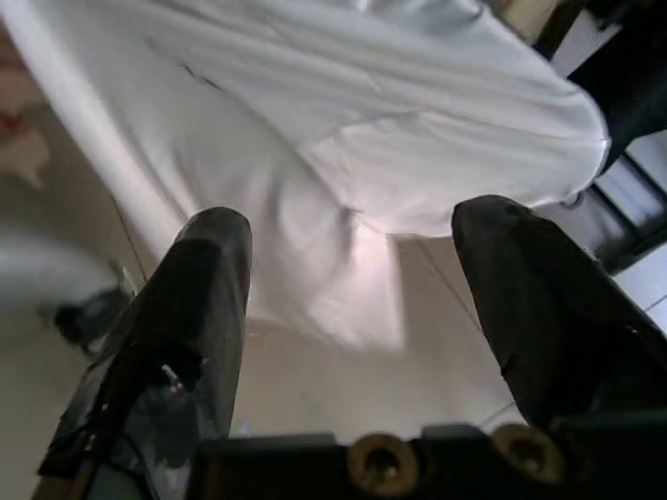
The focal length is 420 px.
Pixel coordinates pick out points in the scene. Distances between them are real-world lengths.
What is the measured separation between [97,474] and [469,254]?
80mm

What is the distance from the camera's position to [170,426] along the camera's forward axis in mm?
76

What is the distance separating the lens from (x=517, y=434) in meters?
0.054

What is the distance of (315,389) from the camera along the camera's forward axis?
809 millimetres

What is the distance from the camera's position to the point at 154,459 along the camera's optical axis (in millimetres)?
72

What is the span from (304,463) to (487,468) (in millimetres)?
22

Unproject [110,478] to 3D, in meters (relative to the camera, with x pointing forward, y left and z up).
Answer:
(0.067, 0.037, -0.037)

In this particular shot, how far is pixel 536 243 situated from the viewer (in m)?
0.075

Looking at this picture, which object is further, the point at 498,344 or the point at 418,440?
the point at 498,344

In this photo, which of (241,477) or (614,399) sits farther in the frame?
(614,399)

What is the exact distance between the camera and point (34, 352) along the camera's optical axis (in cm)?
76.7

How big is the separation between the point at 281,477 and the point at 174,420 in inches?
1.40

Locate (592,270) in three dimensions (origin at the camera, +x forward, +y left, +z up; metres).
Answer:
(0.074, -0.045, -0.004)

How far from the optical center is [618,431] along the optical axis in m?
0.056

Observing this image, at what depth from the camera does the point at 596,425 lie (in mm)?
57

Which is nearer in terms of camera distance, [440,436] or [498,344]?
[440,436]

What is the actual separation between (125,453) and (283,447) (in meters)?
0.033

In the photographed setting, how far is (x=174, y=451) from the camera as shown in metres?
0.076

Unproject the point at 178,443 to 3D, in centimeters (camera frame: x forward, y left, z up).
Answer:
(7.7, 3.0, -3.7)
